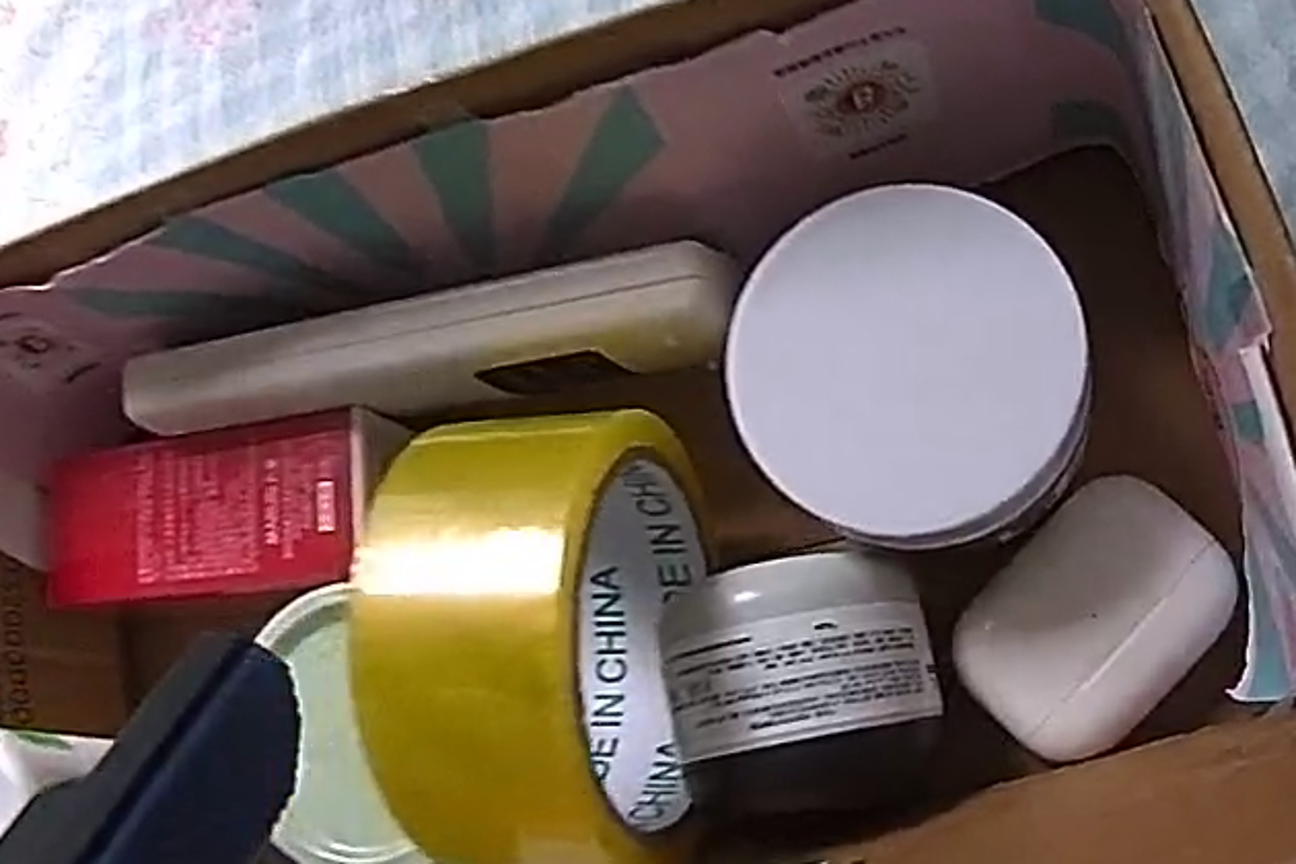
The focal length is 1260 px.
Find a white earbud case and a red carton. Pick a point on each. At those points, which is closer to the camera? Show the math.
White earbud case: pixel (1089, 624), depth ~ 24.3 cm
Red carton: pixel (204, 521), depth ~ 27.5 cm
Depths: 24.3 < 27.5
Closer: white earbud case
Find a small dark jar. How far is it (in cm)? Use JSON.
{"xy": [811, 665], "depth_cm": 22.3}
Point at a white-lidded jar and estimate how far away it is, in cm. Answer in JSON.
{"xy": [904, 387], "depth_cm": 23.1}
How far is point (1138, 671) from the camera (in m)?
0.239
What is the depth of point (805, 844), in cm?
23.0
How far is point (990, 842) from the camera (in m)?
0.203
